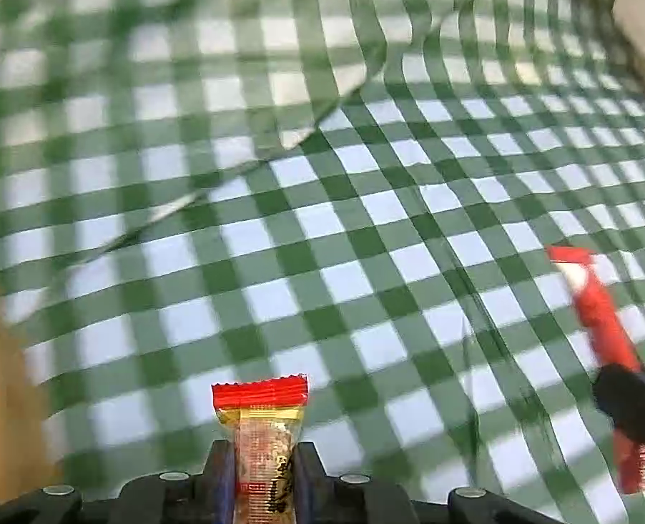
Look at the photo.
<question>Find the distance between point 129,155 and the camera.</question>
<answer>16.6 in or so.</answer>
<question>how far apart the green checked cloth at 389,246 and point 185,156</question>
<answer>Just about 7.3 in.</answer>
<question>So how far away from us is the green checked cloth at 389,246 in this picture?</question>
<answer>Roughly 16.7 in from the viewpoint.</answer>
